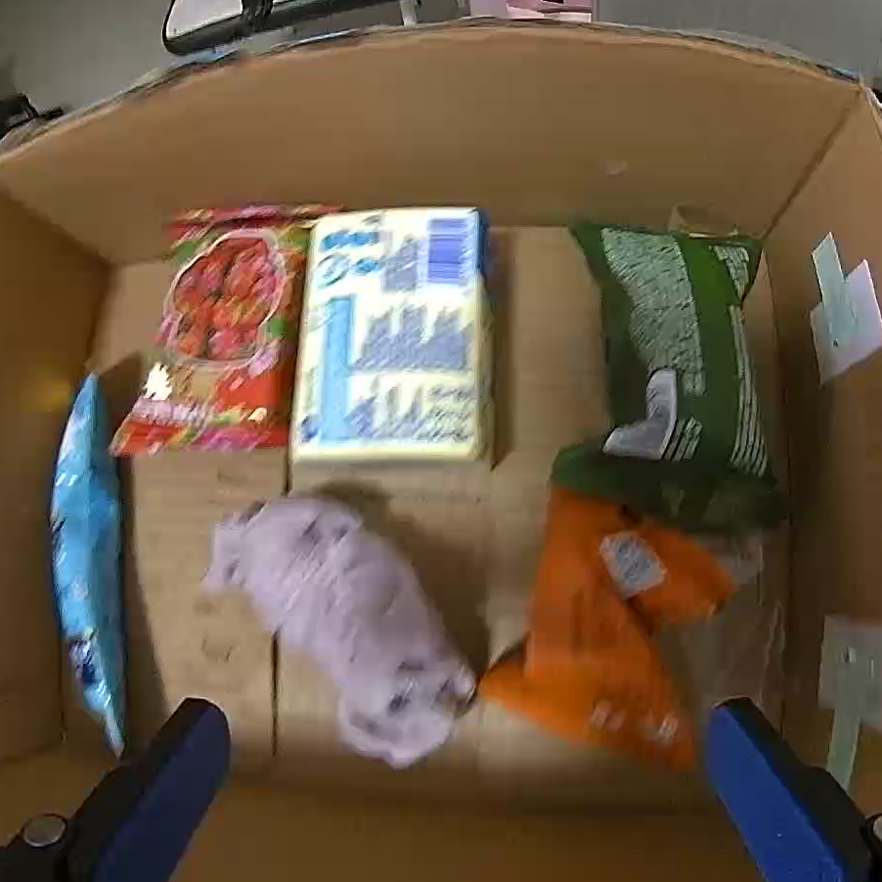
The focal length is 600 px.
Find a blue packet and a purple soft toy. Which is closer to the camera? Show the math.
Blue packet: at (87, 549), depth ≈ 21.0 cm
Purple soft toy: at (352, 617), depth ≈ 18.2 cm
Depths: 18.2 < 21.0
Closer: purple soft toy
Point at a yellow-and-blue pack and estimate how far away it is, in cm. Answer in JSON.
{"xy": [395, 344], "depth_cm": 18.4}
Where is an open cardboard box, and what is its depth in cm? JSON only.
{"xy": [459, 127], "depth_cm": 16.4}
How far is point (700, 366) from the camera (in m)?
0.164
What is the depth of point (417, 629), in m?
0.178
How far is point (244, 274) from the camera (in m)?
0.210
